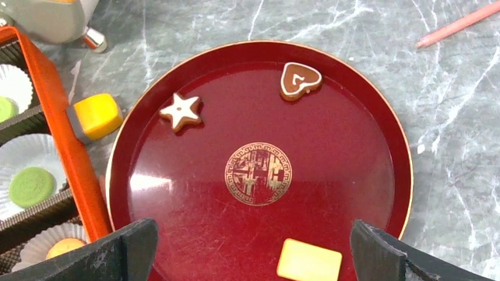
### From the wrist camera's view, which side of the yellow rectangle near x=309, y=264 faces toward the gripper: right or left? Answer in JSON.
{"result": "left"}

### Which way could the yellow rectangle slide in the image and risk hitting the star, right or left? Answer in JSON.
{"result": "left"}

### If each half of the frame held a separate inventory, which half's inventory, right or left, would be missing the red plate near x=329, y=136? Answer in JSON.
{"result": "left"}

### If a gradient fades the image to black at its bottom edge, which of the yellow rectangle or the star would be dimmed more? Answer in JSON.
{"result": "the yellow rectangle"}

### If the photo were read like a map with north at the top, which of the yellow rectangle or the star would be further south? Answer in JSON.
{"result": "the yellow rectangle"}

